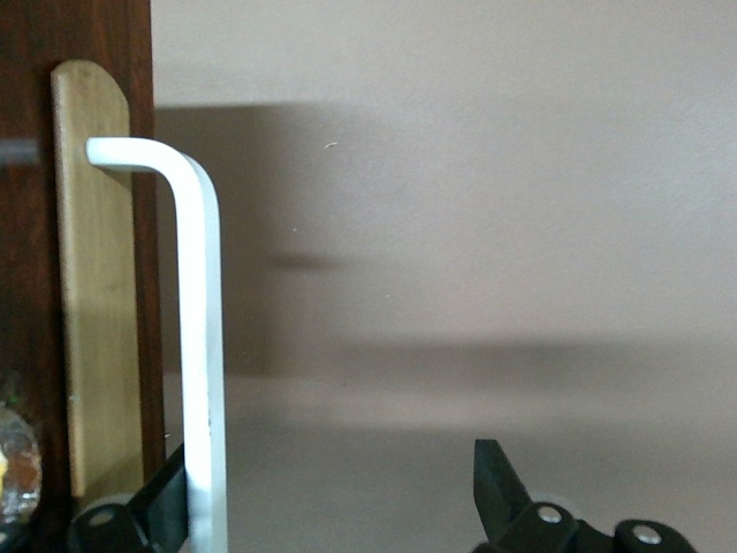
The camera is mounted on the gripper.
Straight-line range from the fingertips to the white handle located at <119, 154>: 5 inches.
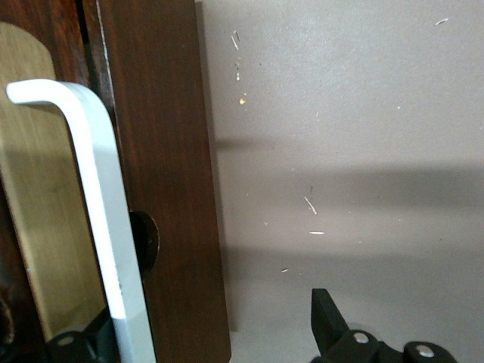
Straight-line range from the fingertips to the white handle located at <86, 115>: 5 inches.
